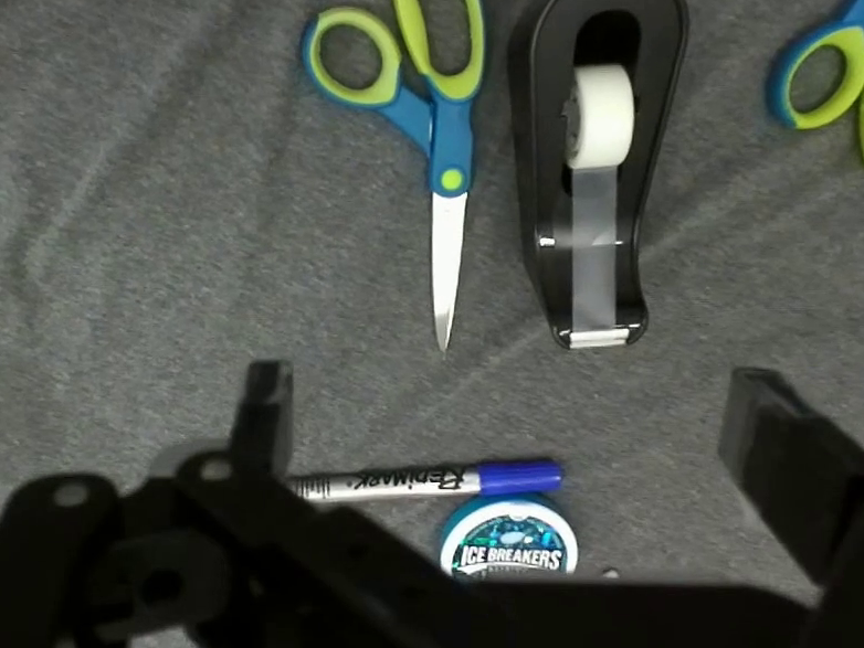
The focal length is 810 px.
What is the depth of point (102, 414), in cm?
44.3
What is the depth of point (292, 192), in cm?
40.2
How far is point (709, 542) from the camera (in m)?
0.499
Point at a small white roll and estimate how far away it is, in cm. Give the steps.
Pixel: (602, 96)
Edge pixels: (599, 65), (599, 167)
Span in the image = 167 - 65 = 102 px
Real span ≈ 4.1 cm
Depth = focal length × real span / span in the image = 810 × 4.1 / 102 = 32.6 cm
